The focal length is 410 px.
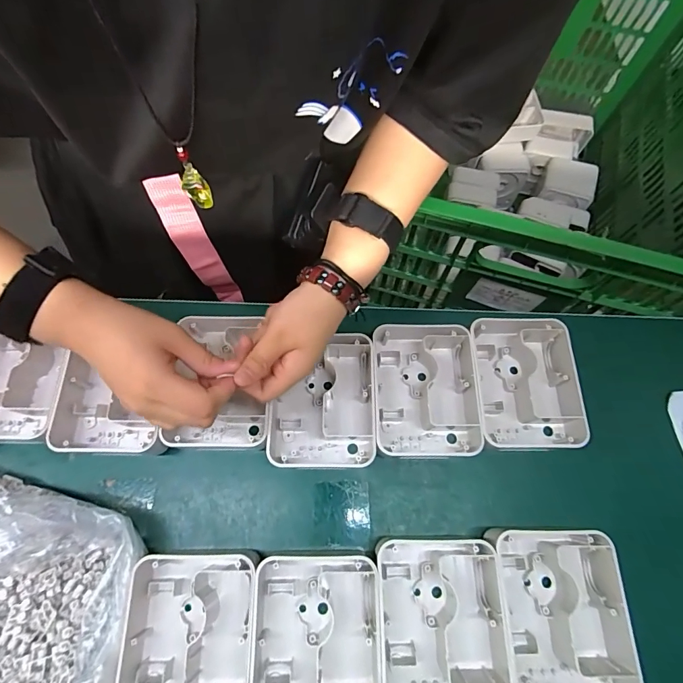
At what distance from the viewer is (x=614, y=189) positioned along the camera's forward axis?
0.780 m

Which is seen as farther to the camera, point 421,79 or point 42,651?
point 42,651

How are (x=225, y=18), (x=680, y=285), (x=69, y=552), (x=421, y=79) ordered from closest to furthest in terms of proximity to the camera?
(x=225, y=18)
(x=421, y=79)
(x=69, y=552)
(x=680, y=285)

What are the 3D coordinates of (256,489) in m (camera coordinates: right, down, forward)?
(-0.081, 0.142, 0.389)

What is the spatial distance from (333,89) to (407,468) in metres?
0.322

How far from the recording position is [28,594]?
0.321m

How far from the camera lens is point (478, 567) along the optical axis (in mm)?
354

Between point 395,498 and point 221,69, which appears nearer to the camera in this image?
point 221,69

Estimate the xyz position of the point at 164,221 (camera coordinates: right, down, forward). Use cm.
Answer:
(-15.4, -10.5, 35.3)

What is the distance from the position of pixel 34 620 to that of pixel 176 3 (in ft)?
1.392

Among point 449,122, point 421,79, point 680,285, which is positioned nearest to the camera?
point 421,79

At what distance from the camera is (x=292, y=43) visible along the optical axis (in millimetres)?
186

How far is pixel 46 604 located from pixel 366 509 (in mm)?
268

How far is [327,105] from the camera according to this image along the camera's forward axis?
223 mm

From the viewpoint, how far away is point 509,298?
54.3cm

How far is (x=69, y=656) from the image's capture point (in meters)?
0.308

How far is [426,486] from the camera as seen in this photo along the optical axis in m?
0.391

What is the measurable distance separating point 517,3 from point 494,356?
301mm

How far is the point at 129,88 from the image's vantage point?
195 millimetres

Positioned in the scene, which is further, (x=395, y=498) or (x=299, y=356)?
(x=395, y=498)

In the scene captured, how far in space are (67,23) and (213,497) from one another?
1.155ft

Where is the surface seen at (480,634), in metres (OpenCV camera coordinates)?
(0.116, 0.245, 0.339)

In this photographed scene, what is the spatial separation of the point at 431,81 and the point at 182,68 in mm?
152
